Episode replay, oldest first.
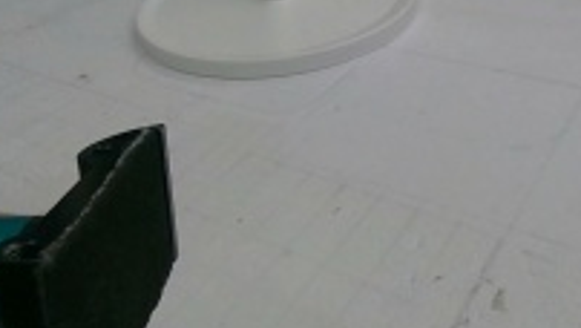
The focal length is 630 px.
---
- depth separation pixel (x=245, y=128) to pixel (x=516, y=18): 6 centimetres.
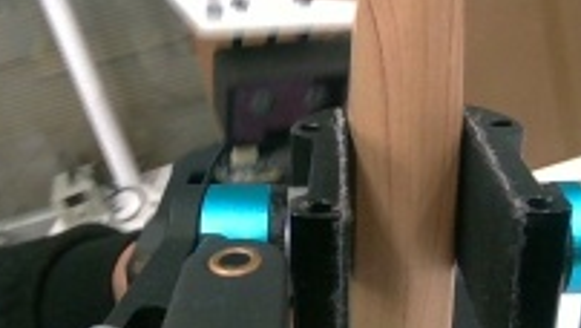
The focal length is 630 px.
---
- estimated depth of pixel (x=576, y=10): 174 centimetres.
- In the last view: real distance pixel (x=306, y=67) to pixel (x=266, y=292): 15 centimetres.
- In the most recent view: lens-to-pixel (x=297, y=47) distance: 20 centimetres.
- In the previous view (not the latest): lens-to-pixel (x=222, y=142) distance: 34 centimetres.
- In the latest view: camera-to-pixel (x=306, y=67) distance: 21 centimetres.
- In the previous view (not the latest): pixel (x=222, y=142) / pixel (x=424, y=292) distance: 15 centimetres.
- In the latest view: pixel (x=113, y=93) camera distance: 259 centimetres.
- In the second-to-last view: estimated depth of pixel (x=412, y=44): 41 centimetres.
